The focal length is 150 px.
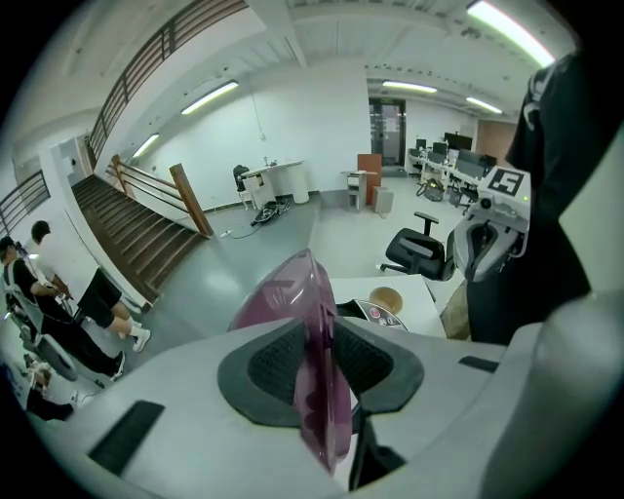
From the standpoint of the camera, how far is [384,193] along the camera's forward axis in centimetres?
232.2

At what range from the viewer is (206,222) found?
2097mm

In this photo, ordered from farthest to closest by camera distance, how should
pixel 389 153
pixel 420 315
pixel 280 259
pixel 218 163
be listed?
1. pixel 389 153
2. pixel 218 163
3. pixel 280 259
4. pixel 420 315

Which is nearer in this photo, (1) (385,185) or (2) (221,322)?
(2) (221,322)

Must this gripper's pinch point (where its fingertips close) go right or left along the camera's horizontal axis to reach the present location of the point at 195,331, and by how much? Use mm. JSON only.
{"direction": "left", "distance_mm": 1031}

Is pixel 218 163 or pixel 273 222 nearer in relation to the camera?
pixel 273 222

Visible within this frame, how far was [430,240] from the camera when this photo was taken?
116.6 centimetres

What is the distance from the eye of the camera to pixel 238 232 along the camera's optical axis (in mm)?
2127

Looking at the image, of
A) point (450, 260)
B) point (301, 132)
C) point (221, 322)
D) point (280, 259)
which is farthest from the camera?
point (301, 132)

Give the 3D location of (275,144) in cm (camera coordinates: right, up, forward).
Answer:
(-74.4, 189.9, 235.0)

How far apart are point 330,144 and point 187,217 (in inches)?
133.10

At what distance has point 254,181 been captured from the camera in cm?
214.5

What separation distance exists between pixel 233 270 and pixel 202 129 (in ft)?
10.216

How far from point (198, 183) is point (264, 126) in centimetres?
213.0

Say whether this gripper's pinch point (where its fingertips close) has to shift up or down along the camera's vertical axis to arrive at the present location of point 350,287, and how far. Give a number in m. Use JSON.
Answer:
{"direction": "down", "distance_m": 0.108}

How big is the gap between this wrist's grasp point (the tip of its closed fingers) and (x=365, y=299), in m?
0.466

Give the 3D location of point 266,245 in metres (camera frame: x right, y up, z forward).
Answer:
(-0.602, 0.023, 1.753)

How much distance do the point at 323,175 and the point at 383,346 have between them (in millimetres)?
2979

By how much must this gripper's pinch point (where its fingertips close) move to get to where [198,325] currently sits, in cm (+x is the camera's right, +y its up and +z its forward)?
(-103.1, -63.0, 88.2)

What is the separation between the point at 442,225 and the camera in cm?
206.6

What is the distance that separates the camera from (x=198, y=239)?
2081 millimetres

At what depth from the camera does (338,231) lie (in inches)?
88.42

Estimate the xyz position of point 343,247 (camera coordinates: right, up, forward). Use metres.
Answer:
(0.379, -0.001, 1.956)

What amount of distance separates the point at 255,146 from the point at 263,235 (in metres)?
1.857

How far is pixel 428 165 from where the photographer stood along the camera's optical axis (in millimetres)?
3206

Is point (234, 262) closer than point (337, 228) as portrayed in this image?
Yes

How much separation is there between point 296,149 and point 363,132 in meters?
1.228
